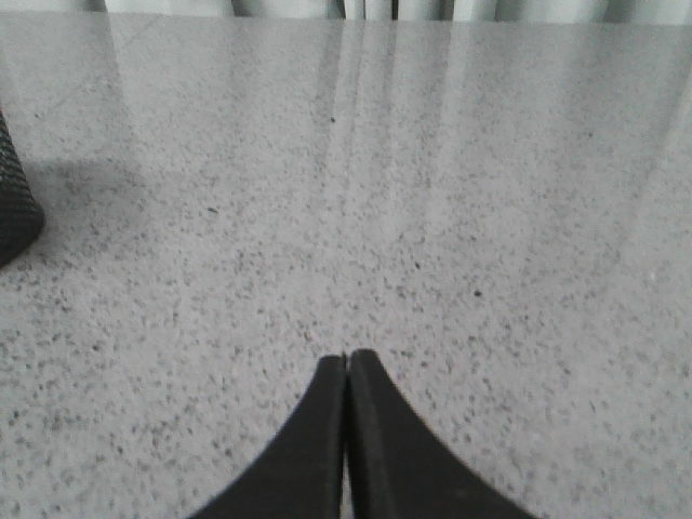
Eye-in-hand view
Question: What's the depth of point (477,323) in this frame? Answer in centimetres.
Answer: It's roughly 19.3 centimetres from the lens.

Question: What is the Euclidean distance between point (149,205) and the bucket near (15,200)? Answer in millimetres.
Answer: Approximately 54 millimetres.

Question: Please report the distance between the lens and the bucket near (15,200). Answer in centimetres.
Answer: I'd estimate 22.0 centimetres.

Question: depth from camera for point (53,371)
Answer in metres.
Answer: Approximately 0.172 metres.

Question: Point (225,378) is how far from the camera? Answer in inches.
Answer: I'd estimate 6.7 inches.

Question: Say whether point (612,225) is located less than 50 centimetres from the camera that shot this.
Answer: Yep

